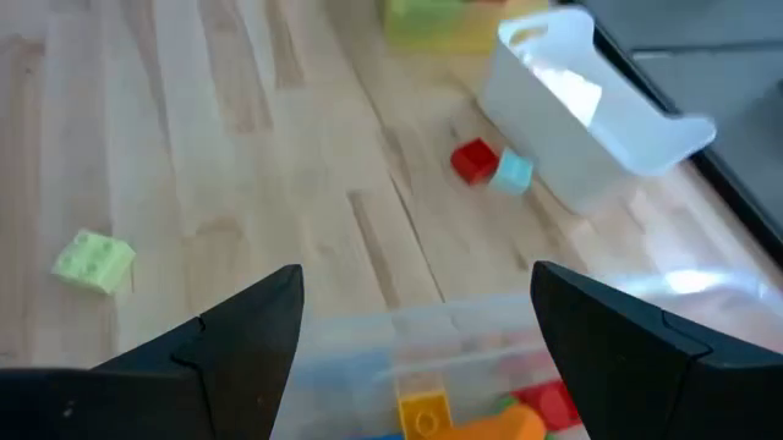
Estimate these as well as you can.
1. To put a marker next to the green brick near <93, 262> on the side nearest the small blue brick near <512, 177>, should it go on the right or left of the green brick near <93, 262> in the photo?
right
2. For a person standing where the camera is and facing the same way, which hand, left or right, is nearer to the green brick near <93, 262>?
left
